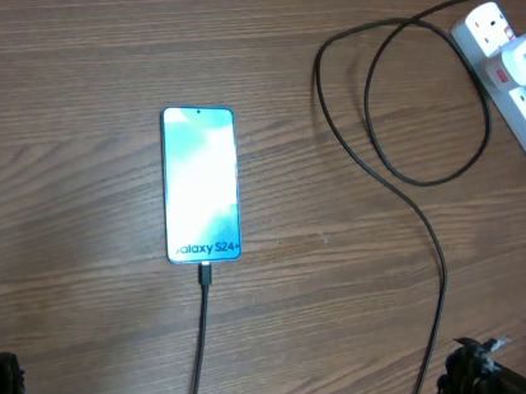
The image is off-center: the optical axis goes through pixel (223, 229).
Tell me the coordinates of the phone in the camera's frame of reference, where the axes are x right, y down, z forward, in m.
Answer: (-0.019, -0.018, 0.420)
